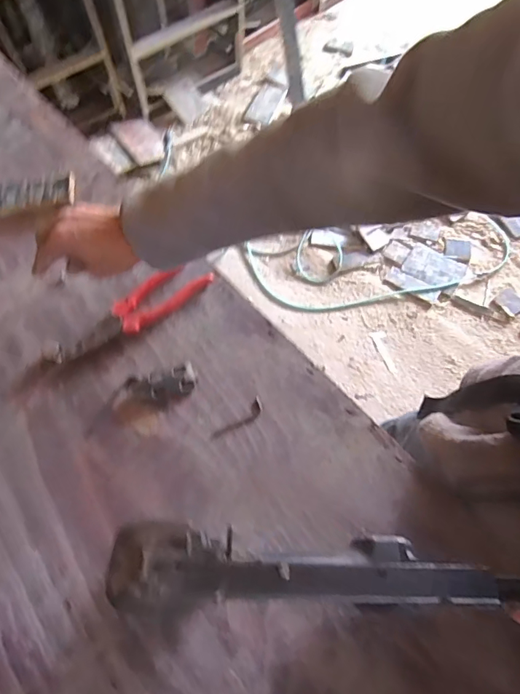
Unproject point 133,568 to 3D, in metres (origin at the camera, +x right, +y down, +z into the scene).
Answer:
(-0.083, 0.146, 0.307)

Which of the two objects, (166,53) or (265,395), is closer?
(265,395)

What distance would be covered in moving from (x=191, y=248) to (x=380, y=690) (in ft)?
1.434

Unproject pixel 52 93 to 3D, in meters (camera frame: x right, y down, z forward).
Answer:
(-0.799, -0.974, 1.793)

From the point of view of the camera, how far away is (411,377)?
1485mm

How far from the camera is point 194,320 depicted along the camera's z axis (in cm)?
57.0

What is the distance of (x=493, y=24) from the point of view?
0.819 ft

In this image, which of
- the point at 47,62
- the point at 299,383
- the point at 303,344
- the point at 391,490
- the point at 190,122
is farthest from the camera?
the point at 190,122

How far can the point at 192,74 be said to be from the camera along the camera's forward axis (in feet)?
7.028

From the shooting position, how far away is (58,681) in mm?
415

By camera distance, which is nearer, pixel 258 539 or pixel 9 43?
pixel 258 539

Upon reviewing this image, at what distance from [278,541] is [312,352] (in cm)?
108.4

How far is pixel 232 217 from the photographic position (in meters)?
0.423

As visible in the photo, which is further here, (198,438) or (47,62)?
(47,62)

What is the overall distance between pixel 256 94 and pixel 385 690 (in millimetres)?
2206

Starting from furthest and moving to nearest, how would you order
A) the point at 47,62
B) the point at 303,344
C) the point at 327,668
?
the point at 47,62 → the point at 303,344 → the point at 327,668

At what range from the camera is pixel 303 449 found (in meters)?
0.493

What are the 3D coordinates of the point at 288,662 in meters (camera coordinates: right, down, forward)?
(0.026, 0.286, 0.423)

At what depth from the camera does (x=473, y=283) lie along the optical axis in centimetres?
160.0

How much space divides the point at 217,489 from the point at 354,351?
3.617 feet

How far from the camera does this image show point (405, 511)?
1.536ft

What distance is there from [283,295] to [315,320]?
0.477 ft

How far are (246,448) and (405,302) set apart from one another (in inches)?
48.71
